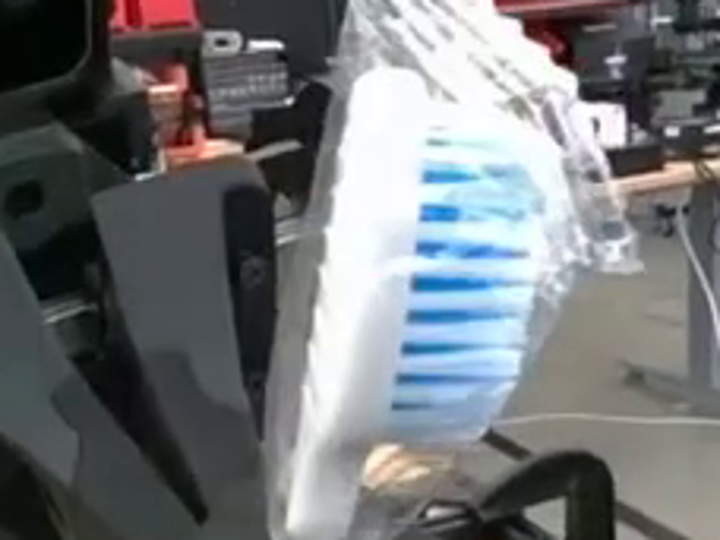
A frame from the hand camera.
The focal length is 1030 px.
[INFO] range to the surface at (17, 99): 172 mm
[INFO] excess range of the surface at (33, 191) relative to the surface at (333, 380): 82 mm
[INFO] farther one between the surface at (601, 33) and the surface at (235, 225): the surface at (601, 33)
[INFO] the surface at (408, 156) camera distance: 80 mm
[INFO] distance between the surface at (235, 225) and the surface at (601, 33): 4053 mm
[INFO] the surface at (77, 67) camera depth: 175 mm
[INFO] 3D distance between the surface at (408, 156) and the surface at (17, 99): 112 mm
